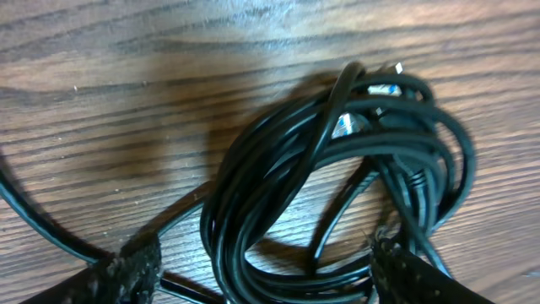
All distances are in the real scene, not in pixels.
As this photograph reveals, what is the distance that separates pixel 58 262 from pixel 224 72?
11.0 cm

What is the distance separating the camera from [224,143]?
11.6 cm

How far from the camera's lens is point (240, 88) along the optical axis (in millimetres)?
110

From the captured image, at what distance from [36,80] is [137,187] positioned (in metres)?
0.05

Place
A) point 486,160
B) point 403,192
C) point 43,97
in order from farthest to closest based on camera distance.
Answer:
point 486,160, point 403,192, point 43,97

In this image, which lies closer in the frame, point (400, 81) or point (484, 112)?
point (400, 81)

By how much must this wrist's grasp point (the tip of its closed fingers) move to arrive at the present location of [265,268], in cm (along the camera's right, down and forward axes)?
(-0.2, 2.5, 4.4)

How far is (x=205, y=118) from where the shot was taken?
0.365 feet

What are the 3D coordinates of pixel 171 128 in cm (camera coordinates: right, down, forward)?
(-4.0, -1.0, 11.0)

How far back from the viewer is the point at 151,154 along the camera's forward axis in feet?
0.37

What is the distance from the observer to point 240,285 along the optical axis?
0.11 m

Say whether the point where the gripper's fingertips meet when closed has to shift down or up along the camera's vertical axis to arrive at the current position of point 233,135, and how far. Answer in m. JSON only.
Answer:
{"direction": "up", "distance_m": 0.041}

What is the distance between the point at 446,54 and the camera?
0.398 feet

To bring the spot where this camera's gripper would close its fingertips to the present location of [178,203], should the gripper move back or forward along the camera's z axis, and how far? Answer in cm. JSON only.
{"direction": "forward", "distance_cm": 2.5}

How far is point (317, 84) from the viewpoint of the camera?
0.12m

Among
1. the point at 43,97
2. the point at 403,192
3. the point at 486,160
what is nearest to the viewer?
the point at 43,97

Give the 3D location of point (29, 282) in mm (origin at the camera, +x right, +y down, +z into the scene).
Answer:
(-106, 57, 119)

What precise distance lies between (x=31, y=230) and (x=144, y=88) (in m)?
0.08

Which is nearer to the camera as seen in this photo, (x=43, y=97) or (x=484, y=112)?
(x=43, y=97)

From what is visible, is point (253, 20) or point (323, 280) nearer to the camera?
point (253, 20)

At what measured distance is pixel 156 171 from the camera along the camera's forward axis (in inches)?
4.50

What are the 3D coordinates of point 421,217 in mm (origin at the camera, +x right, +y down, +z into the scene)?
(69, 30, 124)

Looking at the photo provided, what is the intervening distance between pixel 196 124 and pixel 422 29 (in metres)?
0.10

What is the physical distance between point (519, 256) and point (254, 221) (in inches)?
7.13

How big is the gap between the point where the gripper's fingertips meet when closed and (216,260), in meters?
0.03

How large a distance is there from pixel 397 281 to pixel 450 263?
0.369ft

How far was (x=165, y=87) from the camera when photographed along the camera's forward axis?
0.10m
